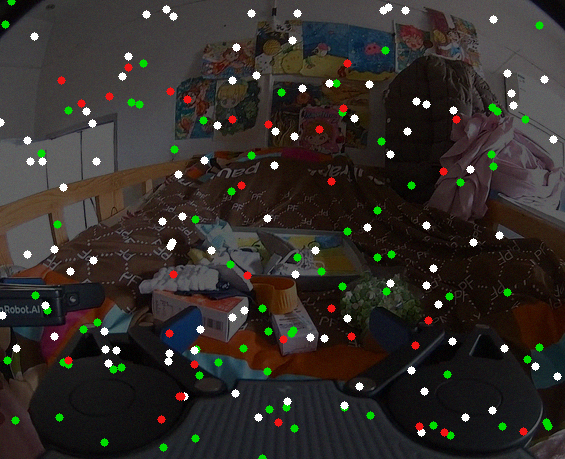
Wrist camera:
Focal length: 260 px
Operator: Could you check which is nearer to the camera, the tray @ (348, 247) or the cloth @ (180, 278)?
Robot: the cloth
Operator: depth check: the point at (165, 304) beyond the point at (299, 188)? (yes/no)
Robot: no
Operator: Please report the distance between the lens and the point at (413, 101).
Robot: approximately 0.844 meters
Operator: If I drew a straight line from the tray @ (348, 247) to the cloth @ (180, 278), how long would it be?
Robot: approximately 0.436 meters
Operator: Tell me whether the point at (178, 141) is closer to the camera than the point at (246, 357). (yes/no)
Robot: no
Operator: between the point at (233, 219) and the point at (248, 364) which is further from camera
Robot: the point at (233, 219)
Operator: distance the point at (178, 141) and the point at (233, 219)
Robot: approximately 0.931 meters
